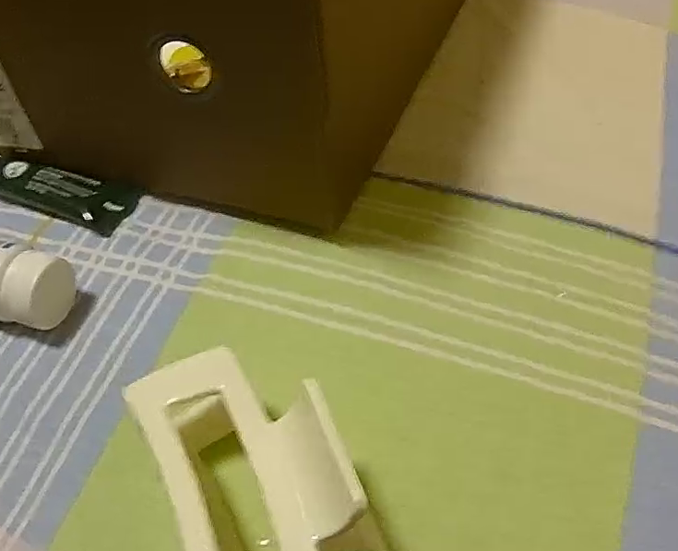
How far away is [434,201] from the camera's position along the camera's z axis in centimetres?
24.8

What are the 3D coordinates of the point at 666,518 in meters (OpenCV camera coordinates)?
(0.093, 0.063, 0.168)

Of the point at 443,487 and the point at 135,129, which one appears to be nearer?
the point at 443,487

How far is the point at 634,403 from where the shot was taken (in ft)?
0.630

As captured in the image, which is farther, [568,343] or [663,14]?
[663,14]

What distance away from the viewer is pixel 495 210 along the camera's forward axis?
244 mm

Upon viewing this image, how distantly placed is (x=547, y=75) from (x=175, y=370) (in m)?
0.228

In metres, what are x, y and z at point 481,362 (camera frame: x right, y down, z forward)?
(0.043, 0.025, 0.203)

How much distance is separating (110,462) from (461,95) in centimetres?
20.6

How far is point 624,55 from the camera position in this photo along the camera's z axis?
1.029 feet

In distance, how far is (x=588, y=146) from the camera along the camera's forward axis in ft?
0.877

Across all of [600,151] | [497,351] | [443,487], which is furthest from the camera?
[600,151]

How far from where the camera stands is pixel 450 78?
0.297 m

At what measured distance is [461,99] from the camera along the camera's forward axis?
287 millimetres

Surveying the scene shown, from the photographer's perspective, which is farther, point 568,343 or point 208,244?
point 208,244

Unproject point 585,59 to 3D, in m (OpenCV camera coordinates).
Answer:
(0.120, -0.108, 0.310)

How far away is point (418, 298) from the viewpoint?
0.219 metres

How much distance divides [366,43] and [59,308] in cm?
13.0

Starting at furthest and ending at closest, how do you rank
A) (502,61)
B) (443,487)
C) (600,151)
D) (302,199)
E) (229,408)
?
(502,61), (600,151), (302,199), (443,487), (229,408)

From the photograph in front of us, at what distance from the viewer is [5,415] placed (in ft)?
0.636

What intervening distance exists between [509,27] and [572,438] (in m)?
0.224

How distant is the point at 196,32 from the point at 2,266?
0.095 meters

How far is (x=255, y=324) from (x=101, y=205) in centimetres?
8.3
